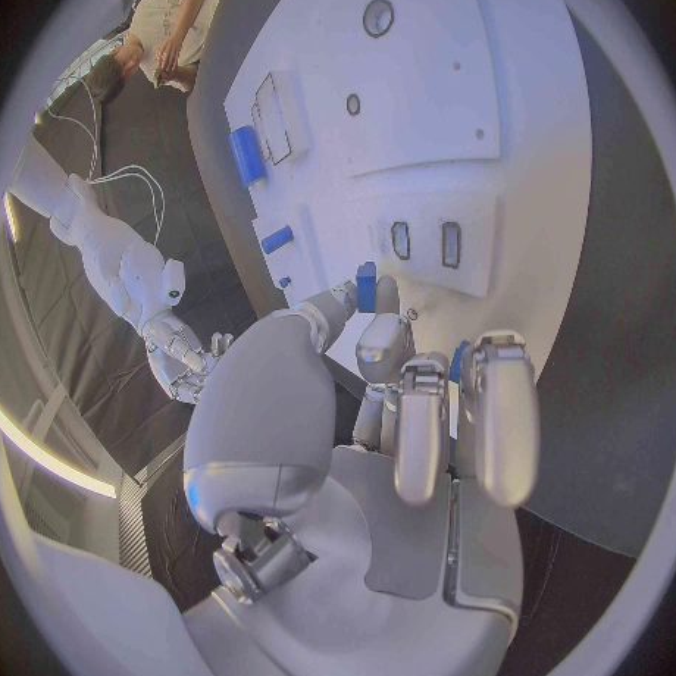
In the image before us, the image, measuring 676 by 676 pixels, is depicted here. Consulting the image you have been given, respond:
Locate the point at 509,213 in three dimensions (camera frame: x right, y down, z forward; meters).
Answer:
(0.092, -0.054, 0.075)

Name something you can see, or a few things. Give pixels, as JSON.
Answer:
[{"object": "small blue peg", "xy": [366, 288]}]

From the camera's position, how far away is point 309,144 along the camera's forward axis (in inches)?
5.92

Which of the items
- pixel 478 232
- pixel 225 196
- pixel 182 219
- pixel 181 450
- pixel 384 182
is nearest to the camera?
pixel 478 232

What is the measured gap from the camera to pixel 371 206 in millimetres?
139

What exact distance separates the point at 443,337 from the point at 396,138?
0.126 meters

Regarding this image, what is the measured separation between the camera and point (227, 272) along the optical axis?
1.063m

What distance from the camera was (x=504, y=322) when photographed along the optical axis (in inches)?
4.15

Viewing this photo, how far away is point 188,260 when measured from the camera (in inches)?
33.59

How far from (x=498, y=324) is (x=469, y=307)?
0.91 inches

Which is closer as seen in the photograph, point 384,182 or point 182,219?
point 384,182

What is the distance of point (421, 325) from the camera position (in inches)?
6.62

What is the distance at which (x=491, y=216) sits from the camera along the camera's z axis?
8.0cm

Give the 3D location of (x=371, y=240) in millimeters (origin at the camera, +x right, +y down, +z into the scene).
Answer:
(27, -65, 155)

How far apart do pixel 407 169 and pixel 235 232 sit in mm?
474

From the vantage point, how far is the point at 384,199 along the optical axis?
0.127 meters

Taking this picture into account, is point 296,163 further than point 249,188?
No

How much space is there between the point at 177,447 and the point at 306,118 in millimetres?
1477
